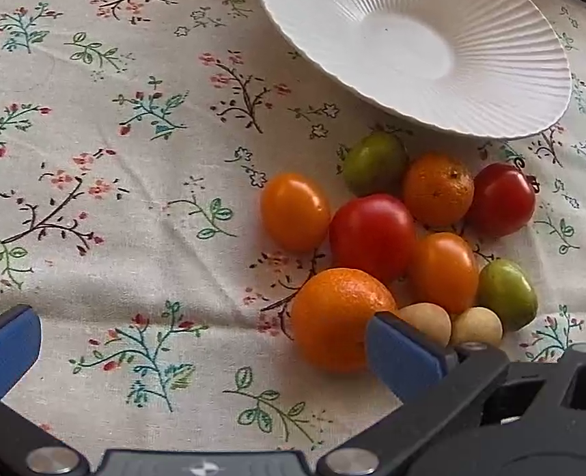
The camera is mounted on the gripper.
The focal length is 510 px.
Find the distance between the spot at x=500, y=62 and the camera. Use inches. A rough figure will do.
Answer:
The spot at x=500, y=62 sits about 12 inches away.
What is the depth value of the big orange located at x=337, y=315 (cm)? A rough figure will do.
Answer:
19 centimetres from the camera.
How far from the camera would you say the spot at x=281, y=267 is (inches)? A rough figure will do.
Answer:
I'd say 9 inches.
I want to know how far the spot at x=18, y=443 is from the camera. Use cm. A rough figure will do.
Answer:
Roughly 6 centimetres.
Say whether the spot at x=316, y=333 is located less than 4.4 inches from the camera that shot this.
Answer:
No.
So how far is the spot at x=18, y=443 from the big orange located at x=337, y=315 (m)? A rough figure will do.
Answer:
Roughly 0.14 metres.
